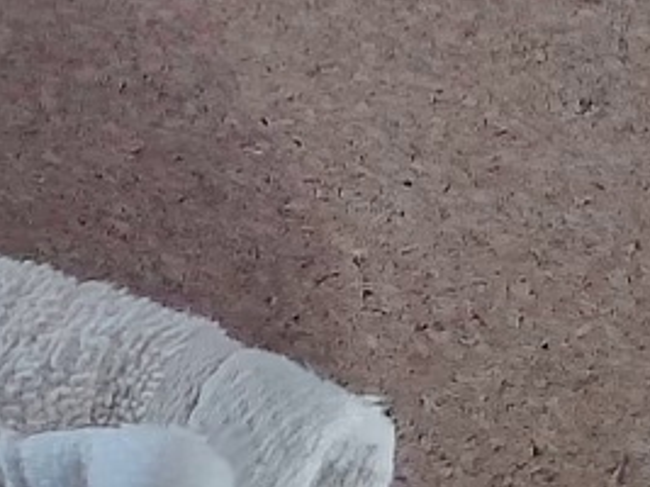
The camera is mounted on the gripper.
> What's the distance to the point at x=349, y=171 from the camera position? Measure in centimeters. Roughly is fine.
17 centimeters.
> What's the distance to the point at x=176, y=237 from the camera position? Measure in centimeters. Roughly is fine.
17 centimeters.
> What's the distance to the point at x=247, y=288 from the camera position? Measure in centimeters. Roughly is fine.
17 centimeters.
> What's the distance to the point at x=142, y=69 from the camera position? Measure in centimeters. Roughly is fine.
17 centimeters.
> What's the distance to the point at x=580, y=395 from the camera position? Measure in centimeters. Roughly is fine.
16 centimeters.
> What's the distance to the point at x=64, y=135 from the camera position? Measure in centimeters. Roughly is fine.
17 centimeters.
